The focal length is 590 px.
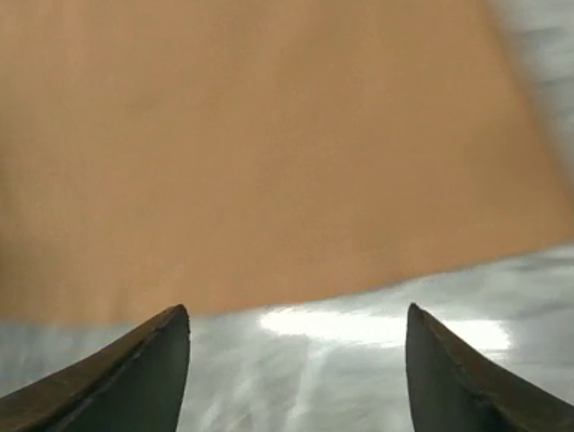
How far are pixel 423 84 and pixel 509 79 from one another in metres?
0.04

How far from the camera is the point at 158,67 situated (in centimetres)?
34.1

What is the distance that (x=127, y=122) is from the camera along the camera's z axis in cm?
35.9

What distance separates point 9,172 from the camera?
16.82 inches

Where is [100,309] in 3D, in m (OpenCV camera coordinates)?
(-0.123, 0.062, 0.388)

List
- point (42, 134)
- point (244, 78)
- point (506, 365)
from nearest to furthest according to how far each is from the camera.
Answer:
point (506, 365) < point (244, 78) < point (42, 134)

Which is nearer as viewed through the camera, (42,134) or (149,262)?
(149,262)

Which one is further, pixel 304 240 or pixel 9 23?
pixel 9 23

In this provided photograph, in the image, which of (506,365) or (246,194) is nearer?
(506,365)

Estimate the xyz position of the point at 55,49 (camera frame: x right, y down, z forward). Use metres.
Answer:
(-0.148, -0.106, 0.388)

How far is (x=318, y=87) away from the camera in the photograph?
286mm

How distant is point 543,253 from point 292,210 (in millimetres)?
123

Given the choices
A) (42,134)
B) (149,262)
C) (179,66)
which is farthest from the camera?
(42,134)

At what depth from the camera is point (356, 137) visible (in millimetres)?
277

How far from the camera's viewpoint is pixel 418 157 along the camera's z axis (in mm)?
261

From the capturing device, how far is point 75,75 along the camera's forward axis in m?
0.38

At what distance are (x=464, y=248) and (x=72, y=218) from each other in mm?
262

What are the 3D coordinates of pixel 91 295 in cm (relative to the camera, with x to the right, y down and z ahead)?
(-12.9, 5.3, 39.1)

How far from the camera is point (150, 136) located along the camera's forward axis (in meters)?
0.35

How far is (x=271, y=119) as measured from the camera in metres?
0.30

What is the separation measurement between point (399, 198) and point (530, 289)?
0.07m

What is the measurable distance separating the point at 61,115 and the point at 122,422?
1.090 ft

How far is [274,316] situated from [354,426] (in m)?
0.07
